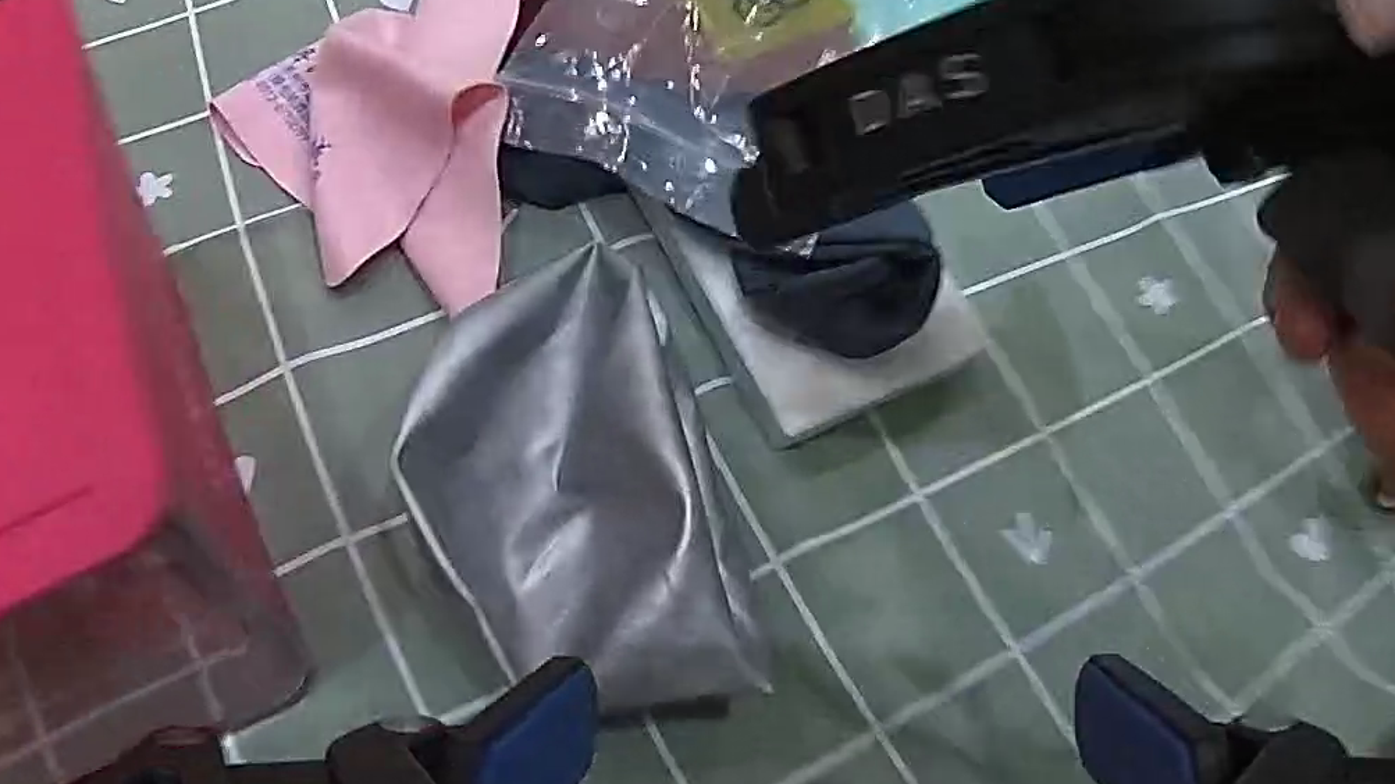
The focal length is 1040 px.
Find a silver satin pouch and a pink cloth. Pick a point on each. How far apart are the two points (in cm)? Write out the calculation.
Silver satin pouch: pixel (587, 501), depth: about 22.6 cm
Pink cloth: pixel (408, 127), depth: about 25.1 cm
Offset in the image plane: about 11.3 cm
Depth offset = 25.1 - 22.6 = 2.5 cm
Straight-line distance = sqrt(offset in the image plane^2 + depth offset^2) = sqrt(11.3^2 + 2.5^2) = 11.6 cm
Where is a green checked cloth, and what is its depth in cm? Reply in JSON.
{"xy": [970, 559], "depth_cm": 27.4}
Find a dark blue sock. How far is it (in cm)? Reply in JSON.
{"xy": [843, 294], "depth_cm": 25.7}
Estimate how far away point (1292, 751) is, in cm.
9.0
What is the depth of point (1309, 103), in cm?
12.1
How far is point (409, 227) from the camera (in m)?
0.251
